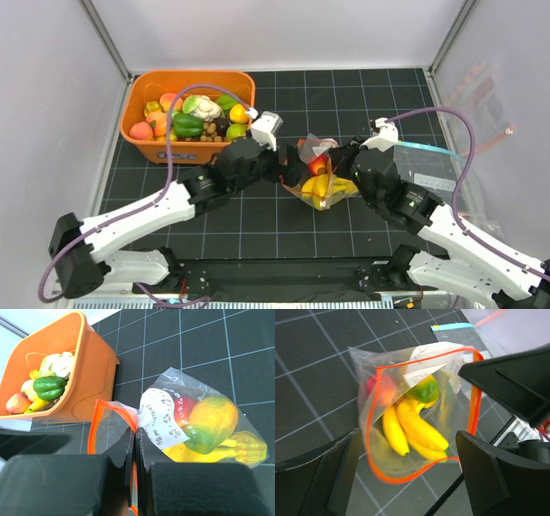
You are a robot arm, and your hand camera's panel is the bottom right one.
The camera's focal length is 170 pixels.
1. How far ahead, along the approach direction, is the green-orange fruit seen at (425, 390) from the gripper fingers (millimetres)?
about 133 millimetres
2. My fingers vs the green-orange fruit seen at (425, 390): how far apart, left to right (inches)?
right: 1.0 inches
